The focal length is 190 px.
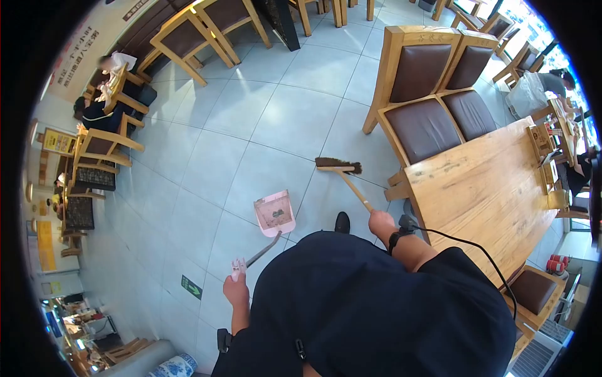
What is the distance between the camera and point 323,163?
1406 millimetres

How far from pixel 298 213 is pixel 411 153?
883mm

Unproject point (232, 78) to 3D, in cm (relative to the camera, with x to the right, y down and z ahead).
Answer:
(-82.8, -129.6, 157.6)

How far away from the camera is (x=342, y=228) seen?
1.350m

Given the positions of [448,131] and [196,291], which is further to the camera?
[196,291]

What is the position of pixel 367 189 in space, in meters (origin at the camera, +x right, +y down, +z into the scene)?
(0.397, -0.098, 1.356)

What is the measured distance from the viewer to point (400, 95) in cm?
80.7

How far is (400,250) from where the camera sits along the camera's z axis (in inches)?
16.49

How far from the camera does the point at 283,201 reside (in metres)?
1.289

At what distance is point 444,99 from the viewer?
0.870 m

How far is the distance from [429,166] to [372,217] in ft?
0.937

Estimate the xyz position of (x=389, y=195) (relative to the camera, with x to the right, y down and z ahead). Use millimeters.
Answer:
(548, -54, 1288)

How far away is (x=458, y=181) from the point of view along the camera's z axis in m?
0.572

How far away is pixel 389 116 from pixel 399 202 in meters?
0.705

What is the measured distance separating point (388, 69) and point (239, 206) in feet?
4.573

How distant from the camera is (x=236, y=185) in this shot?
1.488m

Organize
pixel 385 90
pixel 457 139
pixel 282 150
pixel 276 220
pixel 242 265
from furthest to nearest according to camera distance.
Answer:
pixel 282 150, pixel 276 220, pixel 457 139, pixel 385 90, pixel 242 265

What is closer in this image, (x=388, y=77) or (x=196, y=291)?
(x=388, y=77)

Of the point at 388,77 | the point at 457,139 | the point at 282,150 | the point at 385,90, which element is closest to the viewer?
the point at 388,77

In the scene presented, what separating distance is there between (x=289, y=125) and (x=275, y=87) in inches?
17.31

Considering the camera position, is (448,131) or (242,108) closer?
(448,131)

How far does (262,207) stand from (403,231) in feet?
3.305

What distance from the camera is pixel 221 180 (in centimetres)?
151.1
